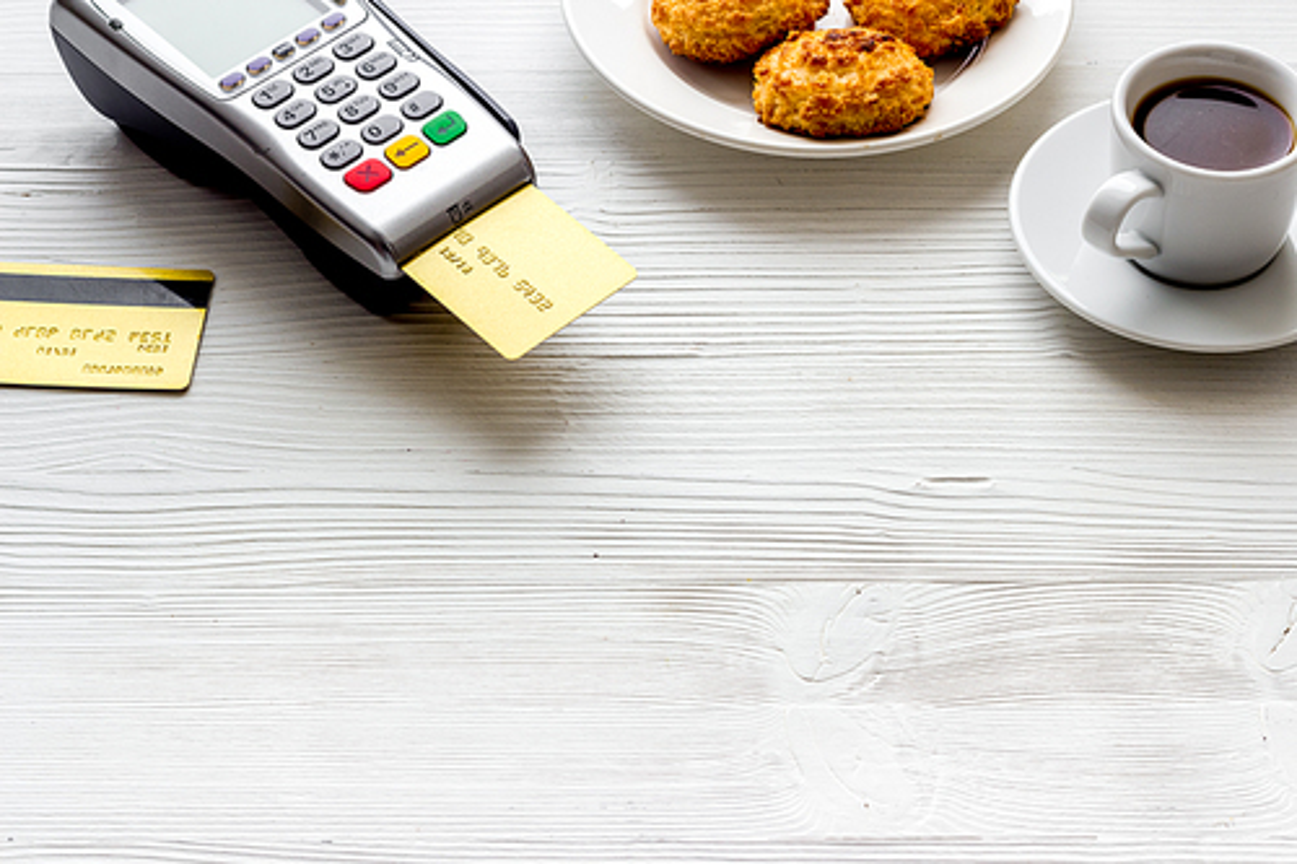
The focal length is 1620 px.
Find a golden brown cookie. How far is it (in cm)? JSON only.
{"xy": [841, 84], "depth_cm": 55.4}
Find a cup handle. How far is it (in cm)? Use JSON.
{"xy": [1116, 214], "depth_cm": 50.2}
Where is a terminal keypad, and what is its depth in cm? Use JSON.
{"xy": [361, 112], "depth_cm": 52.9}
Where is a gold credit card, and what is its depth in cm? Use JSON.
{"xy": [520, 271], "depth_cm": 50.4}
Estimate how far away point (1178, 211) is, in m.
0.506
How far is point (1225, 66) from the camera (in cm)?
52.4
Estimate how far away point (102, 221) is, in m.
0.580
